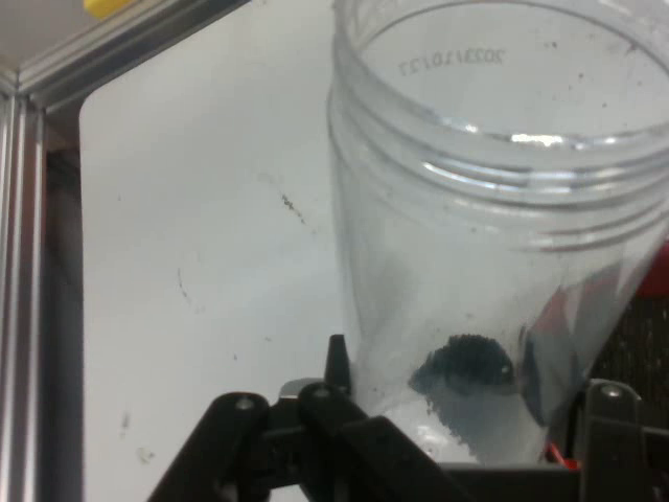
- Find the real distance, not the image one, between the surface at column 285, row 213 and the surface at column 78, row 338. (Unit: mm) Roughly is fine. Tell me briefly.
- Roughly 408 millimetres in a straight line.
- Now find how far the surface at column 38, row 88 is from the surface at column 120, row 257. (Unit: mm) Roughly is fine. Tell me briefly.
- It's about 412 millimetres.
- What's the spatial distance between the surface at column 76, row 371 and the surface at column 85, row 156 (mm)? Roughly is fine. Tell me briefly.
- About 258 millimetres.
